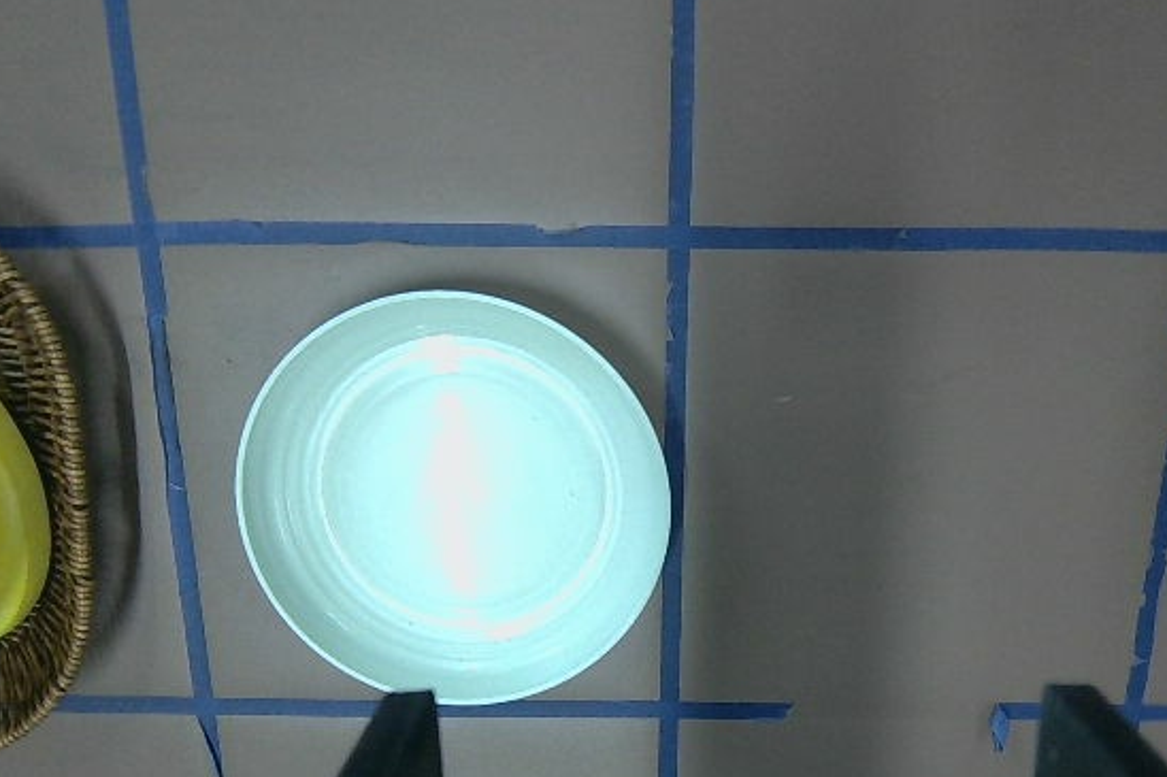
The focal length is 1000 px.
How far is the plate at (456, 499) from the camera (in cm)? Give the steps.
Actual size ≈ 19.6 cm
Opposite edges: (237, 498), (667, 498)
Apparent size = 667 - 237 = 430 px
Distance from the camera = focal length × actual size / apparent size = 1000 × 19.6 / 430 = 45.6 cm
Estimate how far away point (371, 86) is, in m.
0.43
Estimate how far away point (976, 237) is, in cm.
44.4
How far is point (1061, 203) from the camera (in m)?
0.44
